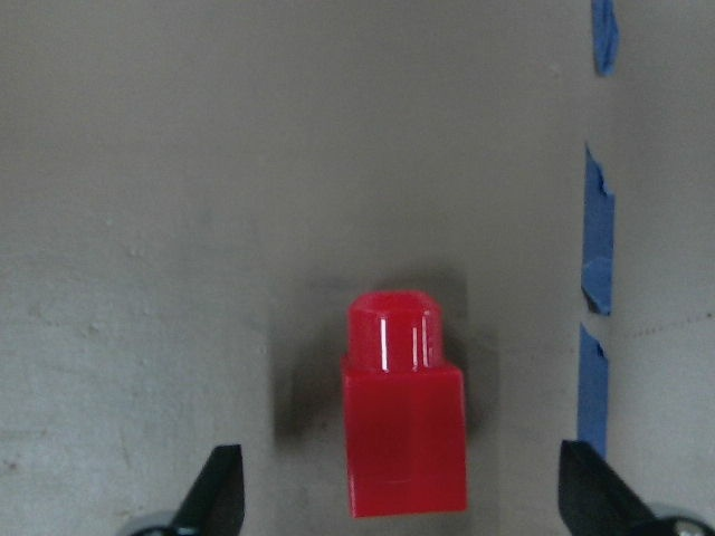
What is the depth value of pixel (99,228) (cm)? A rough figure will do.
Roughly 16 cm from the viewpoint.
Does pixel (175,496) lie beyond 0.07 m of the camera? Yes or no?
Yes
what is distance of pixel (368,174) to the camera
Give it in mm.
Estimated at 162 mm.
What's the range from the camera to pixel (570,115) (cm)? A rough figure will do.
About 16 cm from the camera.
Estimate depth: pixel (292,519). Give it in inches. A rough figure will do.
7 in, roughly.
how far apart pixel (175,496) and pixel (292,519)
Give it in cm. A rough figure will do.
Somewhere around 4 cm.
